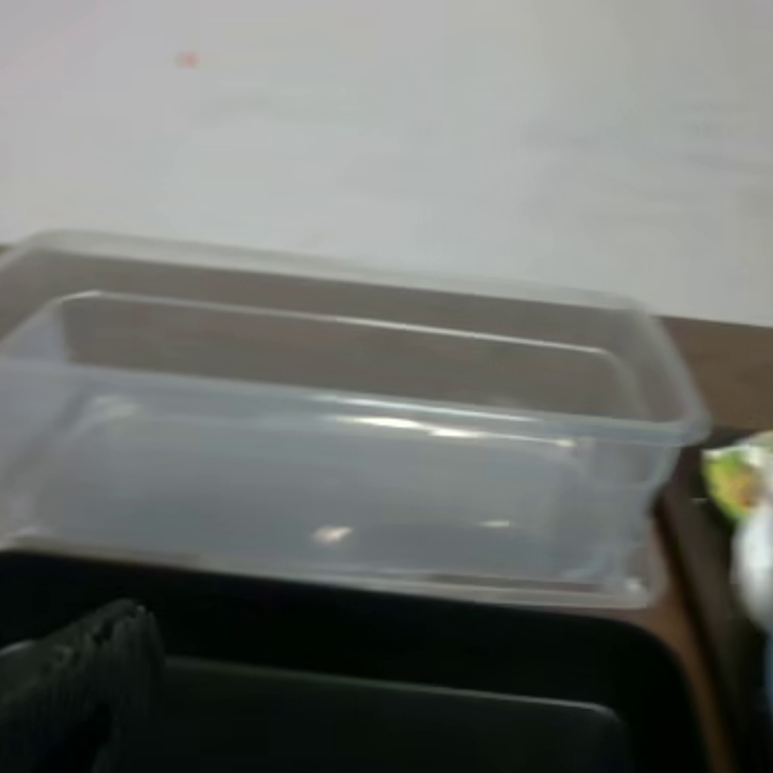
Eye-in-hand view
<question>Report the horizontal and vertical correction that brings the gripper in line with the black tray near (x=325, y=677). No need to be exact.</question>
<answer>Translate 6 cm to the left and 16 cm down.</answer>
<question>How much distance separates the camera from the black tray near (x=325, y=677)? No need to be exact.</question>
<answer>28 cm from the camera.</answer>
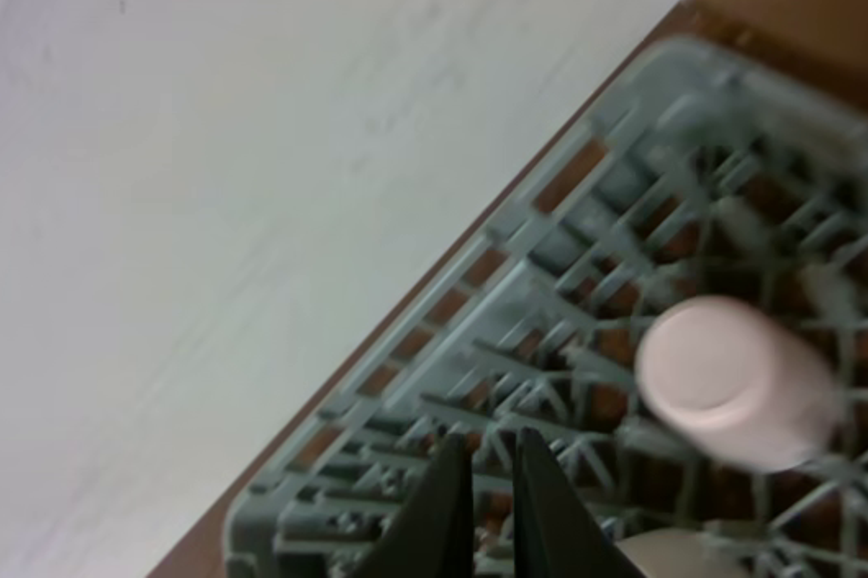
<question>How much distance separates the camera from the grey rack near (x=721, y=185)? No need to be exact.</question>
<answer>34 cm from the camera.</answer>
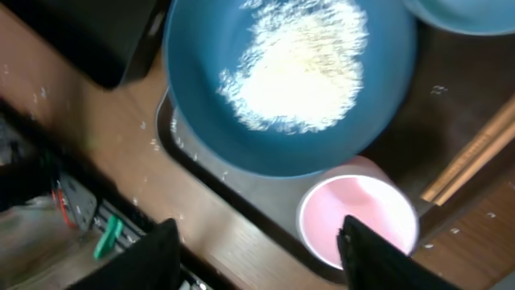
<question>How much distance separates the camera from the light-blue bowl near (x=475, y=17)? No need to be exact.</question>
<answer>20 cm from the camera.</answer>
